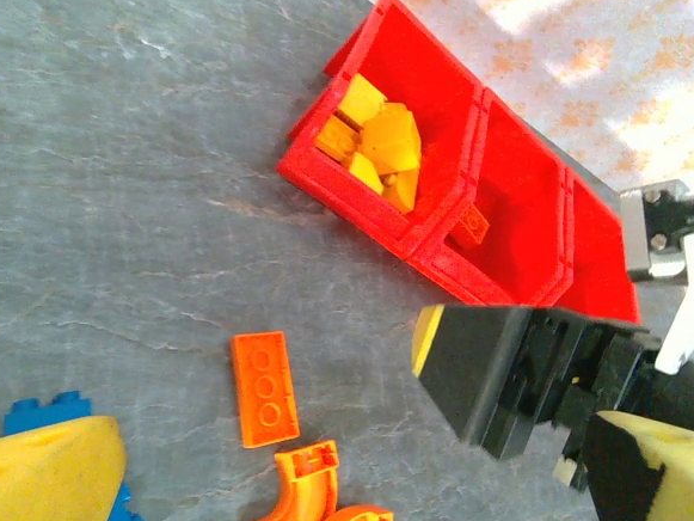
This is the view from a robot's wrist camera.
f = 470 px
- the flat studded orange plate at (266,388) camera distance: 11 in.
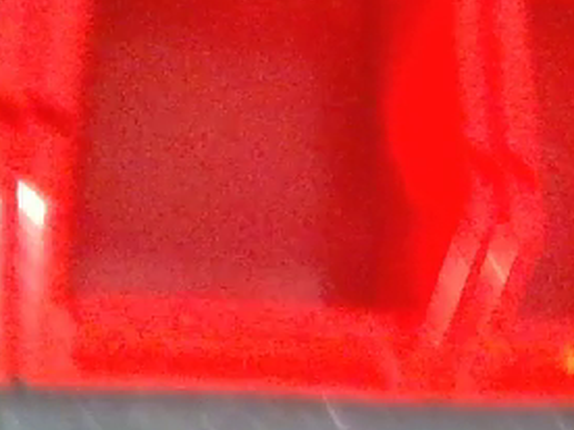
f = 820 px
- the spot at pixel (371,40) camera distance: 12 in.
